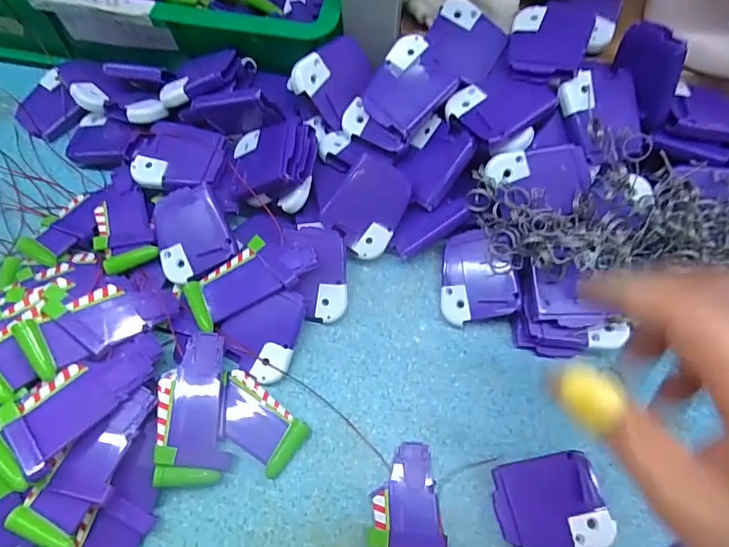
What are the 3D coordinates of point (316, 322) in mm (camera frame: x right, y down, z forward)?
(-34, 34, 335)

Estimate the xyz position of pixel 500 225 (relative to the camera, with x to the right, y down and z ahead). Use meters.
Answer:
(0.089, -0.032, 0.320)

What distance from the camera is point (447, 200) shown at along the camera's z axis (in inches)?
13.24

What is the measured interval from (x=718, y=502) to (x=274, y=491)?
22.4cm

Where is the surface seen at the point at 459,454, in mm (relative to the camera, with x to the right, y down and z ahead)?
(59, 114, 306)

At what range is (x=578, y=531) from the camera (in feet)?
0.919

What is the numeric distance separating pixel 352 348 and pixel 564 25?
0.264 metres

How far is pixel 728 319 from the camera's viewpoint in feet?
0.549

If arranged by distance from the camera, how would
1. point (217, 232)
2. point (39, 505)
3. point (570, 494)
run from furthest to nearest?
1. point (217, 232)
2. point (570, 494)
3. point (39, 505)

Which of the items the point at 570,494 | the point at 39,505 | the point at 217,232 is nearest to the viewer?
the point at 39,505

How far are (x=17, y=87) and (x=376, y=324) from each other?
0.384m

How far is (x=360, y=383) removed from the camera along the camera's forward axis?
1.056 feet

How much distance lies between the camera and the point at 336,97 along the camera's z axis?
13.61 inches

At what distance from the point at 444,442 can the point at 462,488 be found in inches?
1.11

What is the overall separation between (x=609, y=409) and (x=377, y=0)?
1.022ft

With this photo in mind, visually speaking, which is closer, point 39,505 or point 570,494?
point 39,505

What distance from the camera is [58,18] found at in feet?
1.236

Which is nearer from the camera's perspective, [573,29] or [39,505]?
[39,505]

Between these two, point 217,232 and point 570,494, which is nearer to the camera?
point 570,494

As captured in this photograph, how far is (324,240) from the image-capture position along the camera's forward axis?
1.066ft

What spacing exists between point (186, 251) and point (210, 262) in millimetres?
19

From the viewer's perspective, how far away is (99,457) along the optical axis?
0.266 meters

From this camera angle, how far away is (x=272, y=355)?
1.026ft
